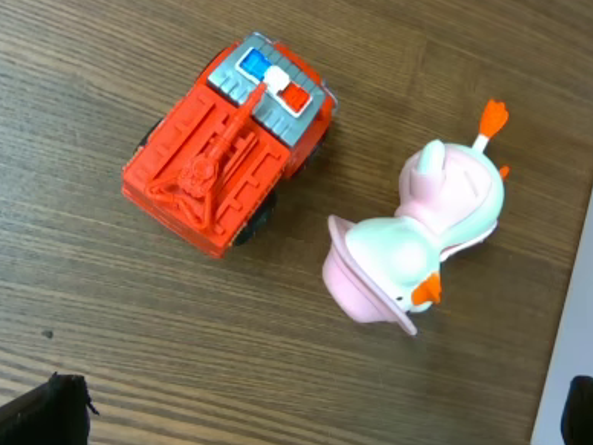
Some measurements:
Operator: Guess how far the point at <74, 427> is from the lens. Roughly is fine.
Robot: I'd say 0.09 meters.
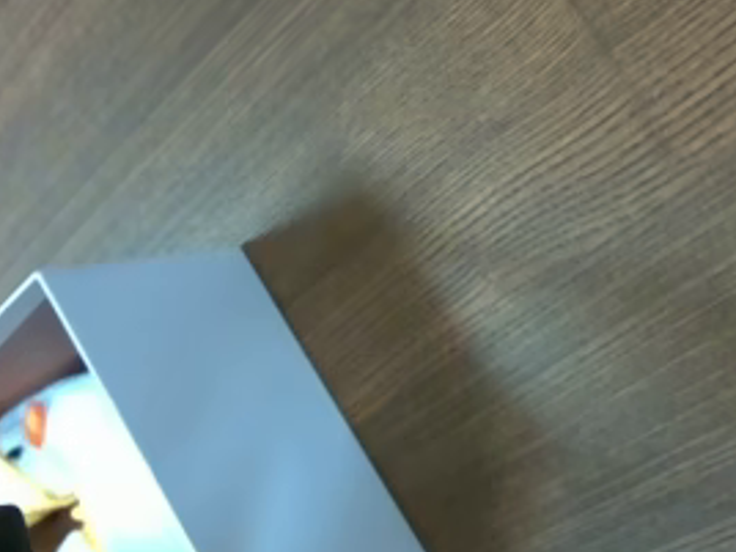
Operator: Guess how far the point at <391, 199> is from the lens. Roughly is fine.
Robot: I'd say 0.31 meters.
